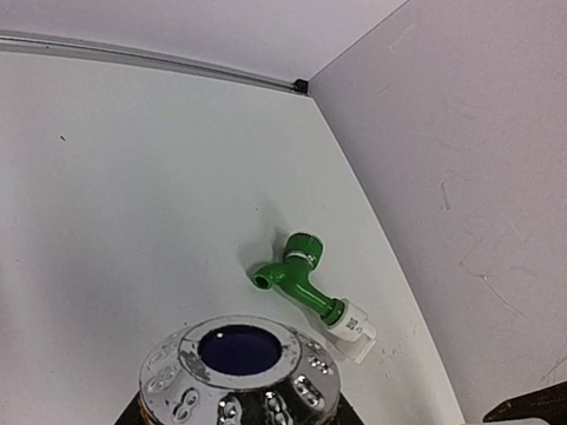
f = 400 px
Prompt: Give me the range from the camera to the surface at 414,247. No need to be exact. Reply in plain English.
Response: The surface at 414,247 appears at a camera distance of 638 mm.

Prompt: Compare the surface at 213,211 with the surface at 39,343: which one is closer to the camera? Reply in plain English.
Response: From the camera's viewpoint, the closer of the surface at 213,211 and the surface at 39,343 is the surface at 39,343.

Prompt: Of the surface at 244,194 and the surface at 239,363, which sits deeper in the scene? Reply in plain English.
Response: Of the surface at 244,194 and the surface at 239,363, the more remote from the camera is the surface at 244,194.

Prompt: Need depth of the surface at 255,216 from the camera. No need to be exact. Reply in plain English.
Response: By my estimate, the surface at 255,216 is 425 mm from the camera.

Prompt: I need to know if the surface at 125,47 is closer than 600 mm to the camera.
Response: yep

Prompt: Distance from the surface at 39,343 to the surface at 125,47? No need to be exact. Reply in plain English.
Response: Between the surface at 125,47 and the surface at 39,343, the distance is 351 mm.

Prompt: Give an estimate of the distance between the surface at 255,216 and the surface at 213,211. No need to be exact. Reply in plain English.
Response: Measured point to point, the surface at 255,216 and the surface at 213,211 are 56 mm apart.

